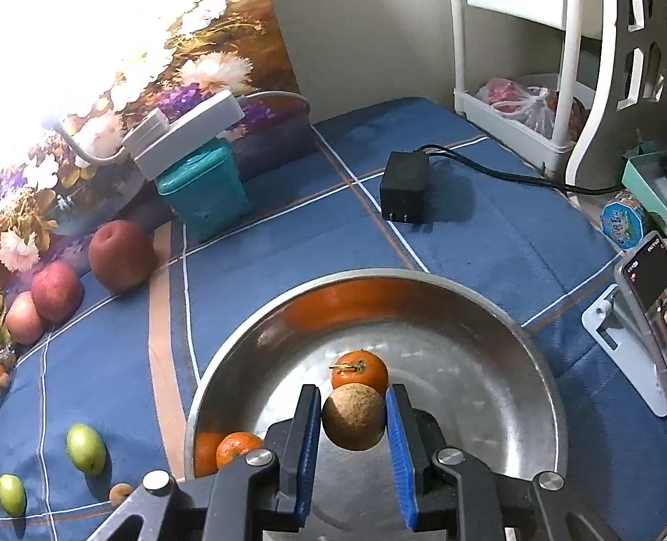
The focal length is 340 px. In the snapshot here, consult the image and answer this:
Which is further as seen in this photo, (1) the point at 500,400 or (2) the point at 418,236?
(2) the point at 418,236

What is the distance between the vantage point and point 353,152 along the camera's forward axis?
39.4 cm

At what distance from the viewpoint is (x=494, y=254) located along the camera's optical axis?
10.32 inches

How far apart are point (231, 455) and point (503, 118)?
497 mm

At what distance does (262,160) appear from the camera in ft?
1.293

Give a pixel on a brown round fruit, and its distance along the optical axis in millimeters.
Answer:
(354, 417), 107 millimeters

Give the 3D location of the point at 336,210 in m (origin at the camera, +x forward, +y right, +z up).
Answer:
(0.330, 0.003, 0.060)

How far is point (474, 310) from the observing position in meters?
0.205

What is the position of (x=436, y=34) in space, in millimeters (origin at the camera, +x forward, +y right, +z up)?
(417, 154, 380)

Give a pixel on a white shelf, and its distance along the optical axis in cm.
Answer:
(515, 42), 44.9 cm

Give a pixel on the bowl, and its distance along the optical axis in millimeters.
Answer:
[542, 370], 164 millimeters

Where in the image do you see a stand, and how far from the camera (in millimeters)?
(621, 345), 184 millimeters

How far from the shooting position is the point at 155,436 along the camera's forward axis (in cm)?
21.5

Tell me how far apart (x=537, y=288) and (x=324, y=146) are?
305 millimetres

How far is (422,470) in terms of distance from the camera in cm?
6.7

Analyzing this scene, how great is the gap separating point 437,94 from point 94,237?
0.536 metres

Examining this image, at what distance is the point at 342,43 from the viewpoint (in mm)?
400

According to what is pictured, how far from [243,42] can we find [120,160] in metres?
0.195

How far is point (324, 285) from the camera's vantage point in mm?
236

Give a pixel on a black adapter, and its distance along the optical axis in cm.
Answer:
(404, 187), 27.5 cm

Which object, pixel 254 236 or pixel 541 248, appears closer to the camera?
pixel 541 248

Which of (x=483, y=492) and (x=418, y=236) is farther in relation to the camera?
(x=418, y=236)
